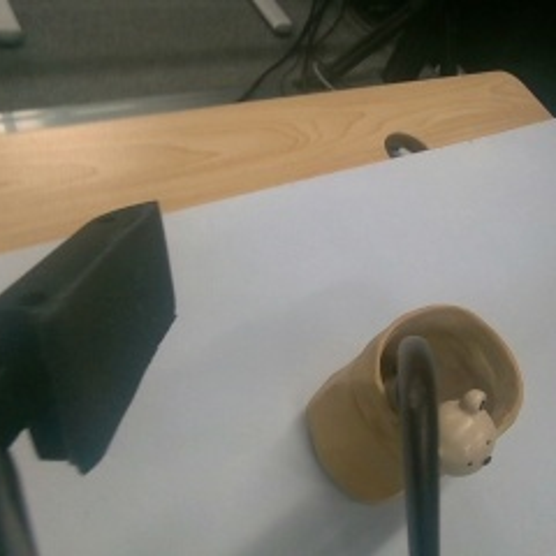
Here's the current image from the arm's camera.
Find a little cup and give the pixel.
x=397, y=427
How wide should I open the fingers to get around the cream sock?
No cream sock in view, so I can't say.
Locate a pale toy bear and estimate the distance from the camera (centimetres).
x=462, y=429, 18.0cm
